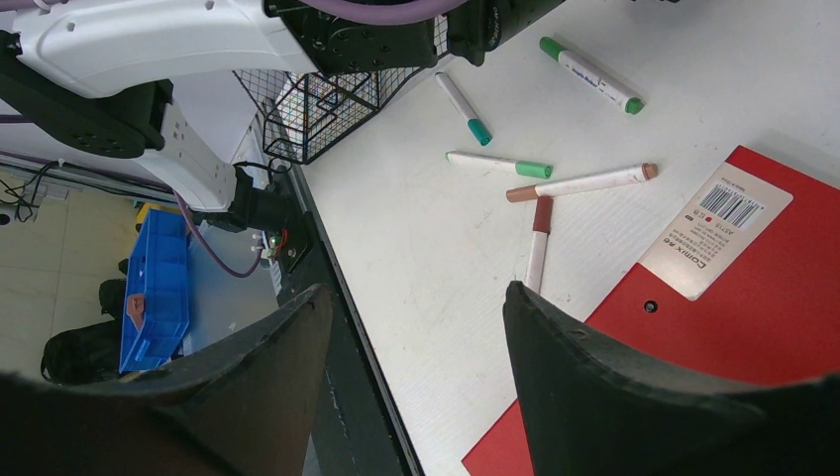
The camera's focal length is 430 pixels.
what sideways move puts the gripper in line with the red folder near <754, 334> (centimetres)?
19.0 centimetres right
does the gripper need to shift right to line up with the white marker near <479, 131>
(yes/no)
yes
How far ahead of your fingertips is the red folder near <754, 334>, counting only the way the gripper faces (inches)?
1.2 inches
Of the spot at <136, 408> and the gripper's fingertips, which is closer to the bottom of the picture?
the spot at <136, 408>
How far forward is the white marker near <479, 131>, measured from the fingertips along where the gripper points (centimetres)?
27.2 centimetres
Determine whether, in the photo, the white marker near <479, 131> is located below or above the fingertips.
above
